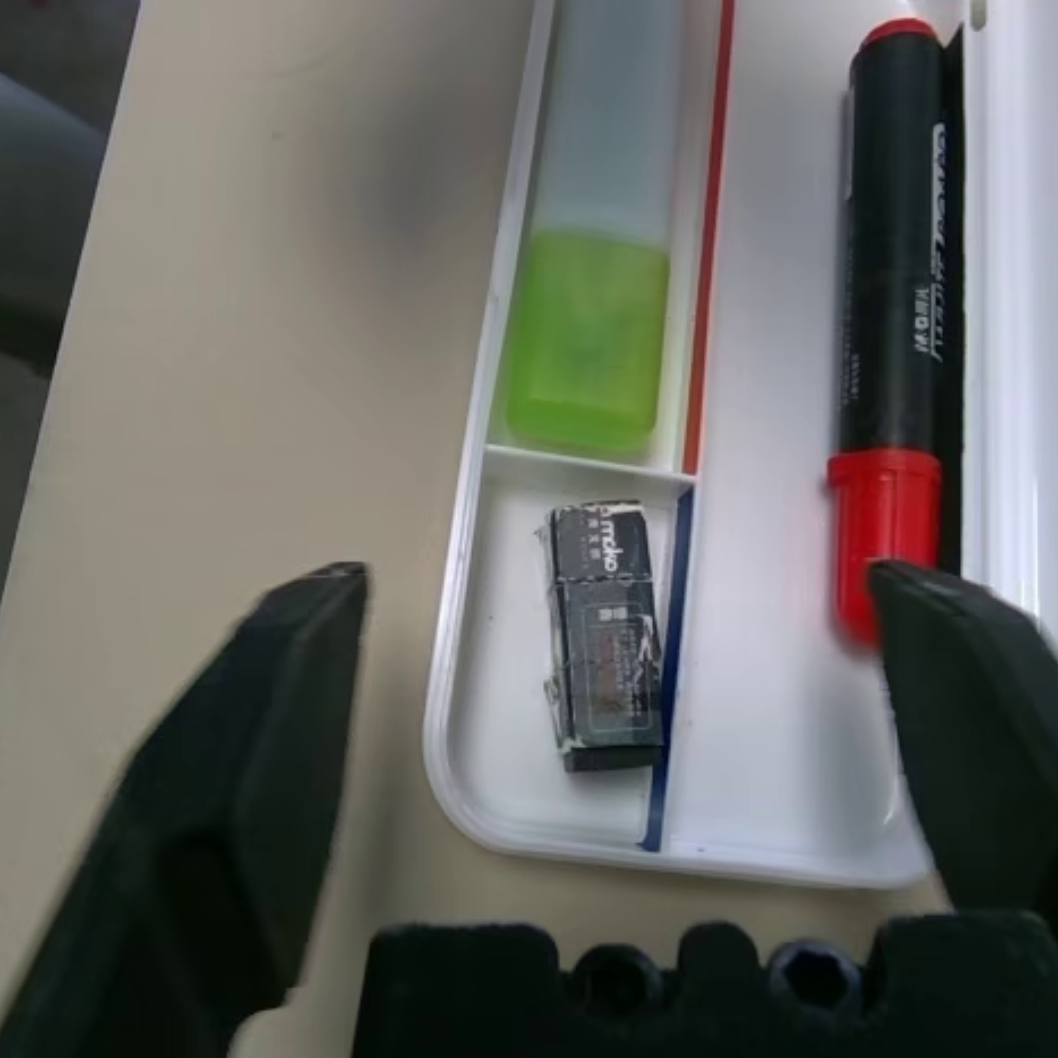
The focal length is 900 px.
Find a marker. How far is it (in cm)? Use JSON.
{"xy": [886, 474], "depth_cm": 15.3}
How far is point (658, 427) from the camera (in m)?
0.160
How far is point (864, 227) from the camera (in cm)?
16.7
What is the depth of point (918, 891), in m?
0.150
